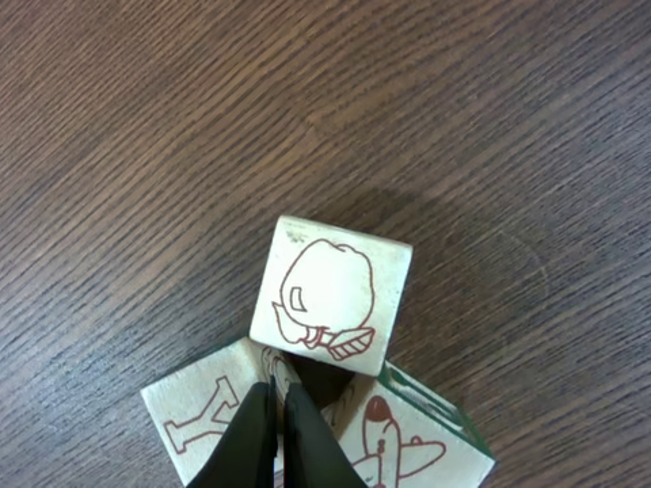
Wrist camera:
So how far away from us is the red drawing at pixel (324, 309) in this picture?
Roughly 9.6 centimeters
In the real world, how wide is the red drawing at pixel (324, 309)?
Roughly 2.0 centimeters
